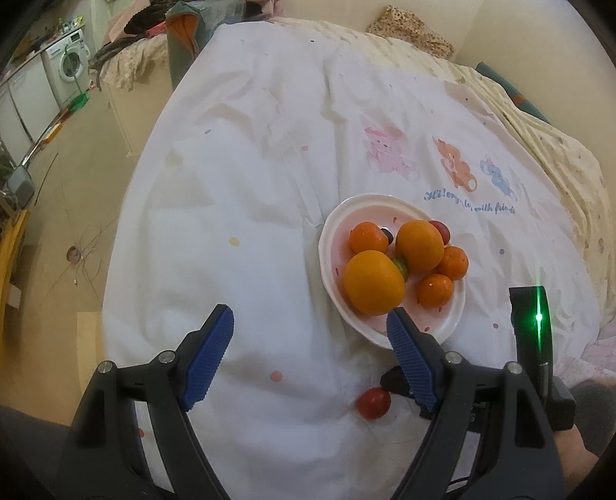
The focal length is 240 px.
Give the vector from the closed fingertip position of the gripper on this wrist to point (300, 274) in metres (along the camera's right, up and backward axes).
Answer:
(-0.008, 0.008, -0.099)

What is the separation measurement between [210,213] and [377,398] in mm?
238

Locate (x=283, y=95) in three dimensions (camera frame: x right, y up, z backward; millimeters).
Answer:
(-47, 273, -363)

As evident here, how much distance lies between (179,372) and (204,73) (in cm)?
41.8

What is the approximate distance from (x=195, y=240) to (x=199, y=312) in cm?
6.9

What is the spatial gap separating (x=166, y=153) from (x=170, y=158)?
0.01 metres

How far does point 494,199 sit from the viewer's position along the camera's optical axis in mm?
365

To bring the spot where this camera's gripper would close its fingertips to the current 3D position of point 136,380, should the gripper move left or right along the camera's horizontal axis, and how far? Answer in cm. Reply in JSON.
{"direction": "left", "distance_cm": 5.9}

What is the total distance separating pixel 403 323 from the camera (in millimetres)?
95

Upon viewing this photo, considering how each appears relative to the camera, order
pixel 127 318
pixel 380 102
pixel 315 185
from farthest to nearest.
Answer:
pixel 380 102 > pixel 315 185 > pixel 127 318

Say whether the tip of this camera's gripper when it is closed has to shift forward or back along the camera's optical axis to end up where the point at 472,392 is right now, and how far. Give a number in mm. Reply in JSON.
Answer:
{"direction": "back", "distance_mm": 80}

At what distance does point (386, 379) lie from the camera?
195 mm

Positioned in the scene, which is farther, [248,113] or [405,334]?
[248,113]

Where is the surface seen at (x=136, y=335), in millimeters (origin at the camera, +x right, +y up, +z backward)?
(-164, -84, -169)

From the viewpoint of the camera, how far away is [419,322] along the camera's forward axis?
240 millimetres

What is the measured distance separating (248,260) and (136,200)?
0.18 meters

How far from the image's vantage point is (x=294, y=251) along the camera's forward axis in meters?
0.24

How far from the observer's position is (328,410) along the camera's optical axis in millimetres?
176

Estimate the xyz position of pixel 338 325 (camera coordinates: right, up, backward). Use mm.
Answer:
(28, -75, -218)

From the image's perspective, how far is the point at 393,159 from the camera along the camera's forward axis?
1.186ft

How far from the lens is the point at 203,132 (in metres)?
0.27

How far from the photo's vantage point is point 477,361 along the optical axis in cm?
20.5

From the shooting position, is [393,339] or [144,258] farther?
[144,258]

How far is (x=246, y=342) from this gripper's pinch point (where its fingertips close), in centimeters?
8.3

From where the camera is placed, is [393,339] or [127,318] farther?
[127,318]

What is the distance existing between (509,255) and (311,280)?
355mm

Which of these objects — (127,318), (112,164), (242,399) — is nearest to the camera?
(242,399)
